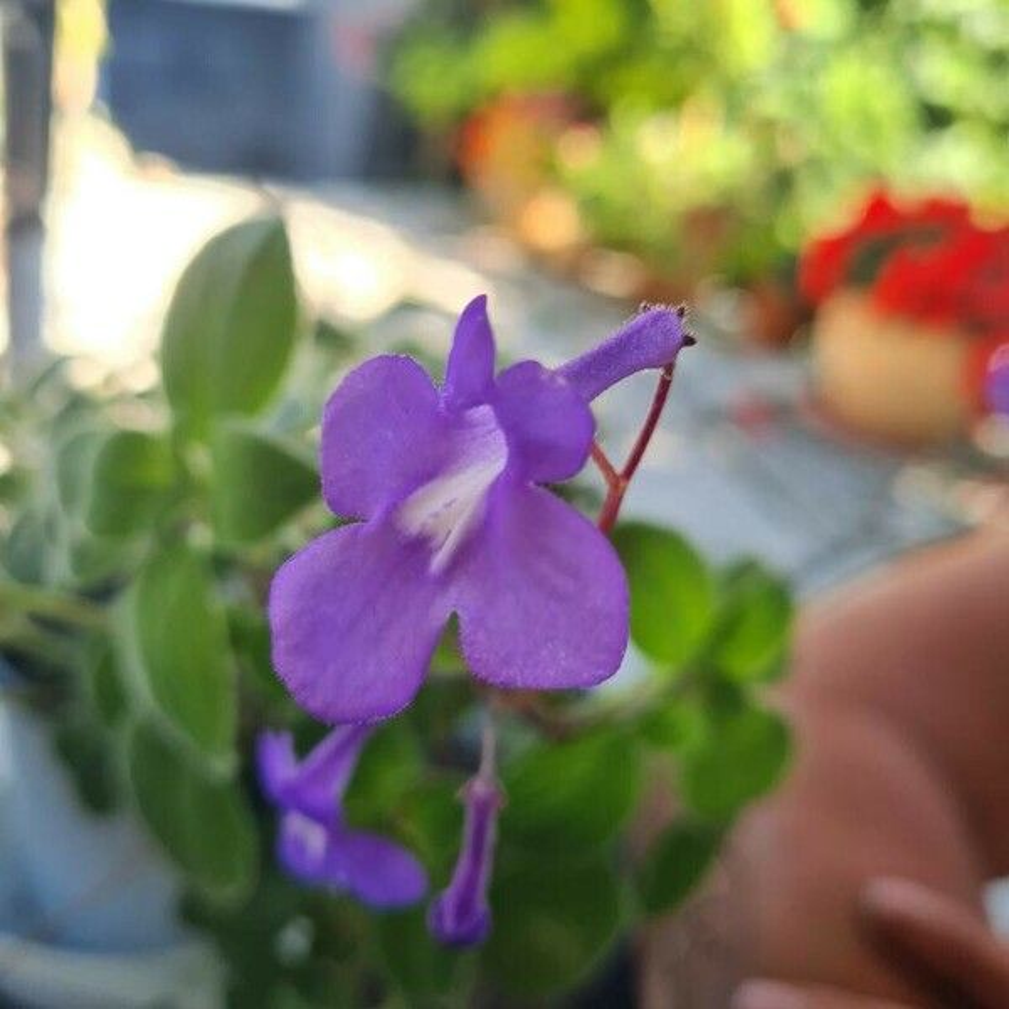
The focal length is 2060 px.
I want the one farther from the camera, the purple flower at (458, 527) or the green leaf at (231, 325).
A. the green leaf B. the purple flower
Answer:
A. the green leaf
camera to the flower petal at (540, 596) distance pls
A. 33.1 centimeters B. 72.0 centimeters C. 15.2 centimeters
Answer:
C. 15.2 centimeters
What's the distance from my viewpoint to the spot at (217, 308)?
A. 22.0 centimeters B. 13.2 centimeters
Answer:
A. 22.0 centimeters
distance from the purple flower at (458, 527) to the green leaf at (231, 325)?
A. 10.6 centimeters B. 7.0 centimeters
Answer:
B. 7.0 centimeters
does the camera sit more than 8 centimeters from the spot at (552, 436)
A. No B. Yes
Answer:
B. Yes
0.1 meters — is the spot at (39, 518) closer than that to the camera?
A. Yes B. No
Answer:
B. No
